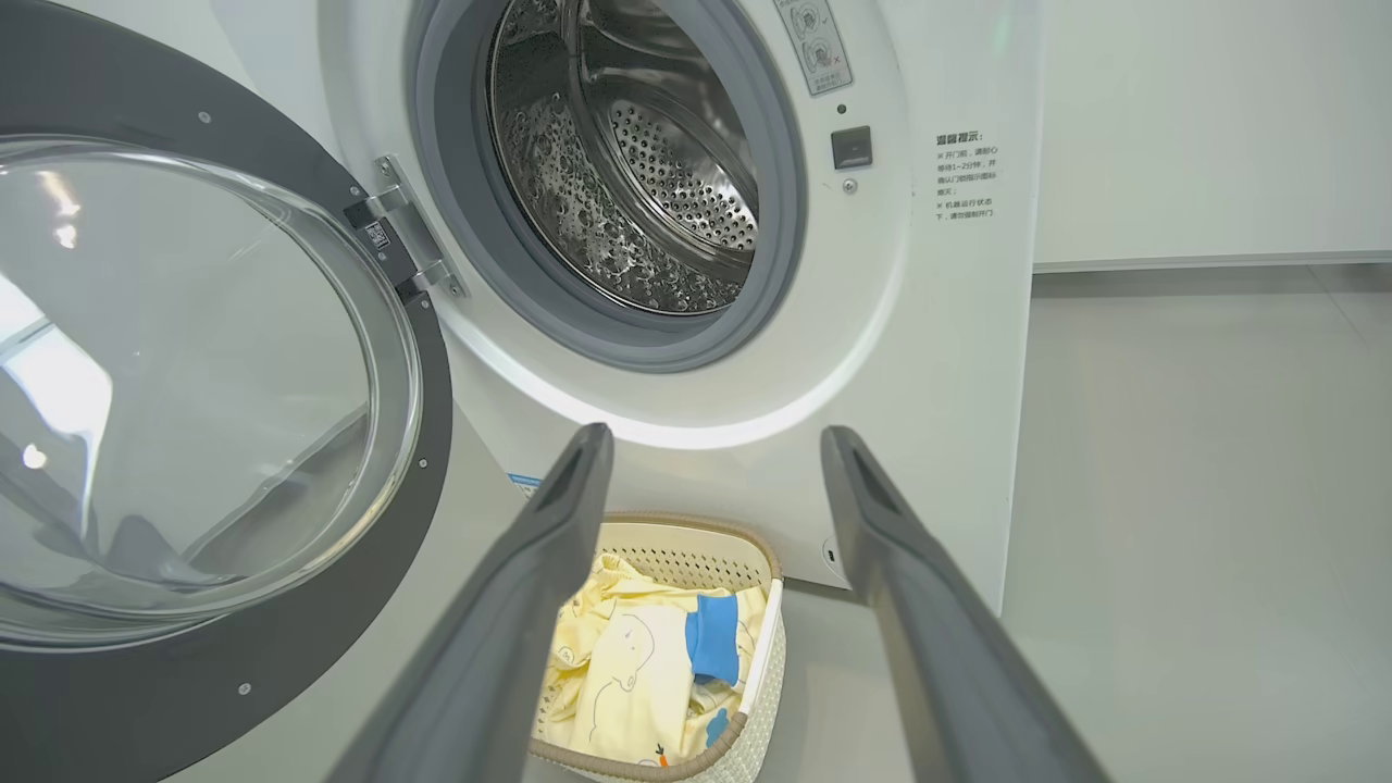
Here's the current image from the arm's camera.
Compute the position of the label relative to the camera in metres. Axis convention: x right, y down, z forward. (0.134, -0.112, 0.255)
